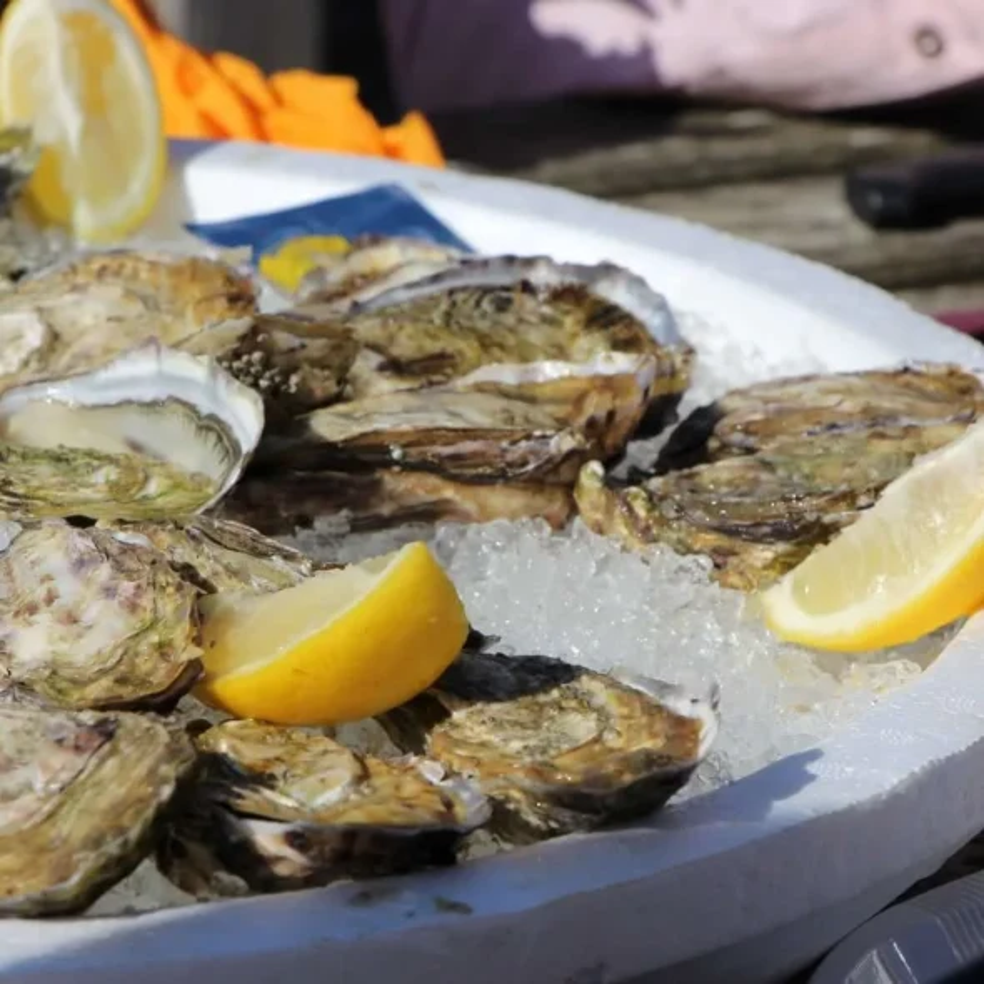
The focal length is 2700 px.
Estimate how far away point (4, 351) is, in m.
0.783
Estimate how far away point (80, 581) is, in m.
0.614
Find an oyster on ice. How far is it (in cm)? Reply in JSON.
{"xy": [529, 341], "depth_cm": 79.7}
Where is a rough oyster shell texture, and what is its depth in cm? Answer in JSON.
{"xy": [557, 741], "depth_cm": 59.1}
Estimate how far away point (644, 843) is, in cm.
56.9
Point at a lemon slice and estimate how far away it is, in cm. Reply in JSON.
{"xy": [332, 641], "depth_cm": 59.4}
